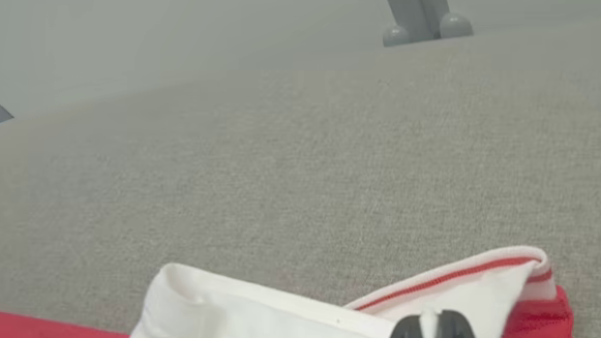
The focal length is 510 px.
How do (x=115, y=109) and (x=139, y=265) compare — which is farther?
(x=115, y=109)

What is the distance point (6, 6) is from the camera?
0.985 metres

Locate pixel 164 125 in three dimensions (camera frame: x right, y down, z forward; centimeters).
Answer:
(-9.6, -2.9, 42.6)

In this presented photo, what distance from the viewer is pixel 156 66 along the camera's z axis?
0.932 m

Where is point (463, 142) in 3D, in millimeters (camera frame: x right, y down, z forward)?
(78, -14, 245)

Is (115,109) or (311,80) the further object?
(115,109)

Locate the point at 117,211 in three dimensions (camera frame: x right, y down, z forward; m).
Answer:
(-0.110, 0.028, 0.348)

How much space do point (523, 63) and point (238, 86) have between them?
0.221 m

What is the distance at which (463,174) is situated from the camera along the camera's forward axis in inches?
8.97

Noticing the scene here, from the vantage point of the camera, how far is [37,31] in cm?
99.8

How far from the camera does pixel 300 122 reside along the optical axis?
1.092 feet

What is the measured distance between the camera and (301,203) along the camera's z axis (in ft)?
0.871

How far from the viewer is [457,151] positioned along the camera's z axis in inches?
9.53

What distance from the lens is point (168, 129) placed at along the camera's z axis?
16.36 inches

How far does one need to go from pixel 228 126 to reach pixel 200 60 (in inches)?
20.65

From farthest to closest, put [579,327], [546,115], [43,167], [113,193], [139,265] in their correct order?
[43,167] > [113,193] > [139,265] > [546,115] > [579,327]

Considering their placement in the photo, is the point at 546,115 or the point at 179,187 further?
the point at 179,187

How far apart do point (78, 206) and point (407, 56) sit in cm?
23.7

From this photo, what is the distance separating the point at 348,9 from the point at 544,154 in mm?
506

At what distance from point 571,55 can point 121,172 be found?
29.7 cm

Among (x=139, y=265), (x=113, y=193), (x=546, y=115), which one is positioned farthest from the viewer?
(x=113, y=193)

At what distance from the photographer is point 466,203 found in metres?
0.213

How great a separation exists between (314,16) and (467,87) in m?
0.456
